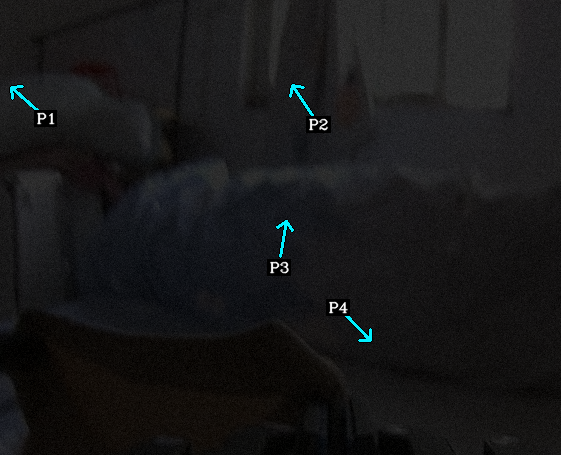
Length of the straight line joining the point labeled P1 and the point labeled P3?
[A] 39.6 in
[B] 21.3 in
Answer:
A
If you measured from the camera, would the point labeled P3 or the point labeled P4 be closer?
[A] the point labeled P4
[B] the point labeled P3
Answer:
A
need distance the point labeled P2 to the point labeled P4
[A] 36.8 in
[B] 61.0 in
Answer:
A
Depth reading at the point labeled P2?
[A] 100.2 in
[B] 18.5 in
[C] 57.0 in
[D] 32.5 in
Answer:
C
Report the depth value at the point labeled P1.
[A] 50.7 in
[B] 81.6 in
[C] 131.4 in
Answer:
A
